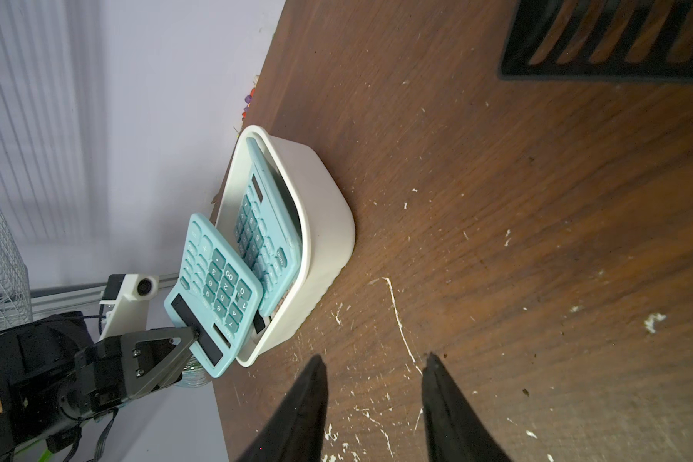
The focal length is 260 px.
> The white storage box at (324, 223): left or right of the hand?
Looks like left.
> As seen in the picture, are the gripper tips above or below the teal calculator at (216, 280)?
The gripper tips appear below the teal calculator at (216, 280) in the picture.
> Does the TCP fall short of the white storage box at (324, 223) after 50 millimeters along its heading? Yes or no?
yes
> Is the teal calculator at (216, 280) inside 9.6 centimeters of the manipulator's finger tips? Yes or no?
no
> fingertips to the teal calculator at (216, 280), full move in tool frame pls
Go 159 millimeters left, 76 millimeters down and 147 millimeters forward.
